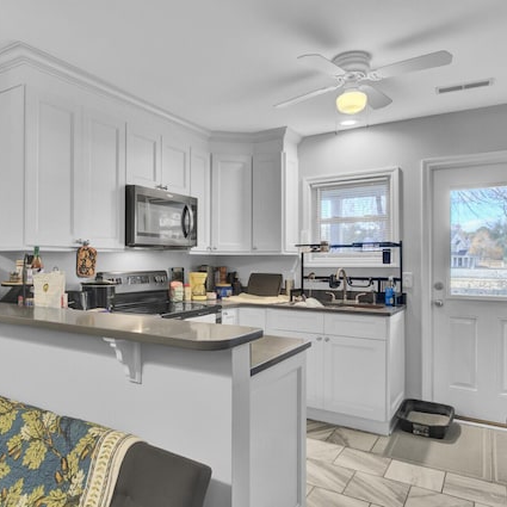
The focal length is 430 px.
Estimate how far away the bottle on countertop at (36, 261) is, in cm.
242.6
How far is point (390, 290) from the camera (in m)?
3.70
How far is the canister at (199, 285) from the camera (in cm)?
412.5
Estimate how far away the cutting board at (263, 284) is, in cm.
434.0
